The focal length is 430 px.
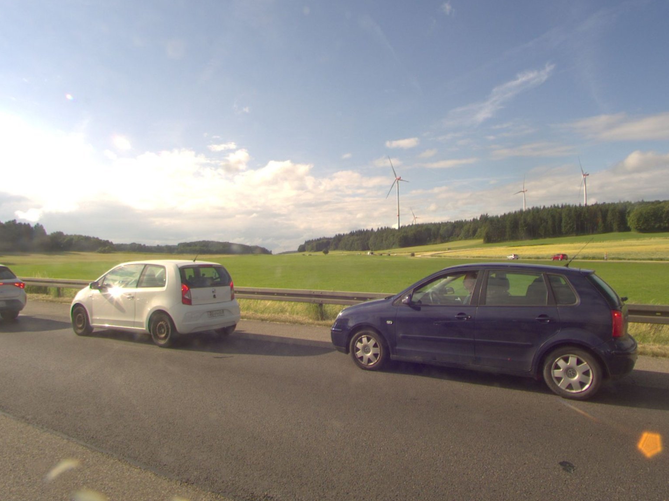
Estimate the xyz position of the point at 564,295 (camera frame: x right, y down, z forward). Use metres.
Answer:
(2.62, 0.49, 4.89)

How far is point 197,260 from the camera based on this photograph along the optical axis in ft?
27.2

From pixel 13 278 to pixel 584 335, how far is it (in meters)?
12.0

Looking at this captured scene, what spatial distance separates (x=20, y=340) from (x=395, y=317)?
7.03 metres

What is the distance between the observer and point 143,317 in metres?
7.59

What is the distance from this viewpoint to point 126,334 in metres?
8.51

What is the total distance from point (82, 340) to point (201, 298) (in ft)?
8.04

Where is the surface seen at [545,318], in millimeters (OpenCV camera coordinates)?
(2321, 717, 4716)

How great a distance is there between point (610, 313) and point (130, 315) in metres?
7.35

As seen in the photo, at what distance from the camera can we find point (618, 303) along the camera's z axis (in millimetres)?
4428

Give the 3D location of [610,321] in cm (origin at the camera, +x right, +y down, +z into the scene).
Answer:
(286, 71, 444)

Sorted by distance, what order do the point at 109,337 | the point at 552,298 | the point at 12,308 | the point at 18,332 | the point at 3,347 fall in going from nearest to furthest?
the point at 552,298 < the point at 3,347 < the point at 109,337 < the point at 18,332 < the point at 12,308

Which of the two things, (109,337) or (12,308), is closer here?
(109,337)

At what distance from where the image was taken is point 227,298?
812 cm

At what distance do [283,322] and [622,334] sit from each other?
7281 millimetres

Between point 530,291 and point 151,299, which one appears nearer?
point 530,291

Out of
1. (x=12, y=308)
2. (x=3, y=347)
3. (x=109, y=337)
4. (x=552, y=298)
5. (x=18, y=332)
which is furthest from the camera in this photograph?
(x=12, y=308)

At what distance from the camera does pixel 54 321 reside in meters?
10.3

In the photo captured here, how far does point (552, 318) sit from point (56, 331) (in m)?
9.28

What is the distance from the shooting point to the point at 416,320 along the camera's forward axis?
214 inches

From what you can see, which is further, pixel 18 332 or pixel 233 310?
pixel 18 332

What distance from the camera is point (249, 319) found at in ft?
35.4

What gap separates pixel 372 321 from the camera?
19.0 feet
